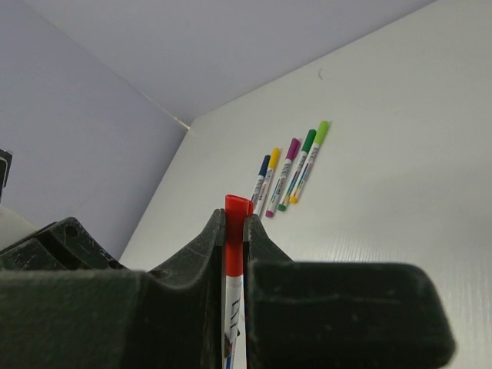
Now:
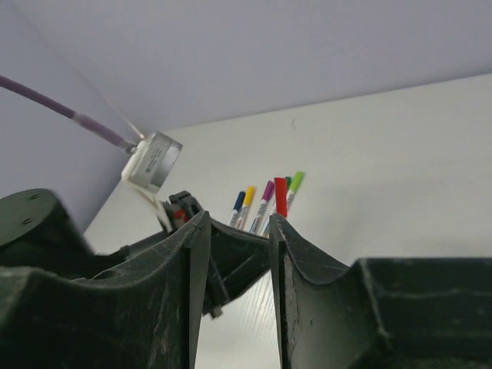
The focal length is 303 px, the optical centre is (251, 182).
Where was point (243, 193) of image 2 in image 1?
[268, 156]
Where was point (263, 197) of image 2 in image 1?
[287, 157]
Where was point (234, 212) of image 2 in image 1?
[260, 177]
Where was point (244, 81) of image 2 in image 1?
[262, 40]
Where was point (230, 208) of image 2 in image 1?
[256, 175]
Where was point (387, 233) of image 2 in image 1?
[425, 169]
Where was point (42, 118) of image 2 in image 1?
[91, 120]
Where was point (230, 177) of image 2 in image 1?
[257, 144]
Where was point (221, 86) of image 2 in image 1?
[241, 53]
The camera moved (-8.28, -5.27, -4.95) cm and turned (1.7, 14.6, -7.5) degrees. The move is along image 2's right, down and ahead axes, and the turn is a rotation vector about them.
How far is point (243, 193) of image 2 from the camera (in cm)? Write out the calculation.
In image 1: (268, 156)
Lens distortion: small
With the camera's turn undone = (268, 156) rotated by (-1.7, -14.6, 7.5) degrees = (193, 162)
Parallax in x = 193 - 243 = -50 px
Pixels from centre = 193 - 251 = -58 px
Depth = (focal length × move right - pixels from centre × move ahead) / parallax = (303 × (-8.28) - (-58) × (-4.95)) / (-50) = (-2508.84 - 287.1) / (-50) = -2795.94 / (-50) = 55.9 cm
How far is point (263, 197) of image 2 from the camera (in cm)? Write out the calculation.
In image 1: (287, 157)
Lens distortion: small
With the camera's turn undone = (287, 157) rotated by (-1.7, -14.6, 7.5) degrees = (212, 166)
Parallax in x = 212 - 263 = -51 px
Pixels from centre = 212 - 251 = -39 px
Depth = (focal length × move right - pixels from centre × move ahead) / parallax = (303 × (-8.28) - (-39) × (-4.95)) / (-51) = (-2508.84 - 193.05) / (-51) = -2701.89 / (-51) = 53.0 cm
